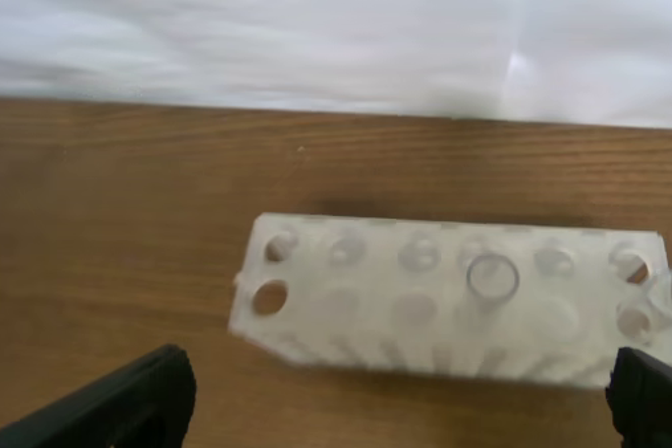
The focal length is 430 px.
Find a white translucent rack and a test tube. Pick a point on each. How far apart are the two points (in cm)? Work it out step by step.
White translucent rack: at (456, 300), depth ≈ 18.6 cm
Test tube: at (668, 302), depth ≈ 17.0 cm
Offset across the image ≈ 8.2 cm
Depth offset = 18.6 - 17.0 = 1.6 cm
Straight-line distance = √(offset across the image² + depth offset²) = √(8.2² + 1.6²) = 8.4 cm
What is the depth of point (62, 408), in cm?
6.7
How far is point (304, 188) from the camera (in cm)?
31.8
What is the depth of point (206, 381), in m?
0.10
